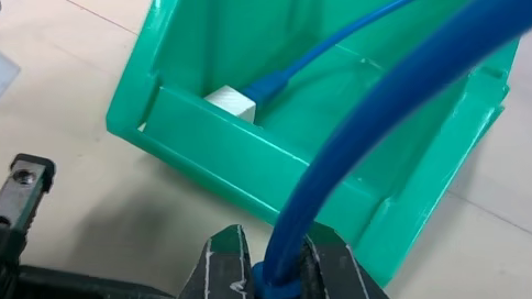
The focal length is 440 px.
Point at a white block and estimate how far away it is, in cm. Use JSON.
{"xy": [232, 100], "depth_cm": 18.3}
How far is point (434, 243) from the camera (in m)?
0.18
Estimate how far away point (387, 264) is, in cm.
13.5
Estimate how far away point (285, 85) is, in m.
0.21
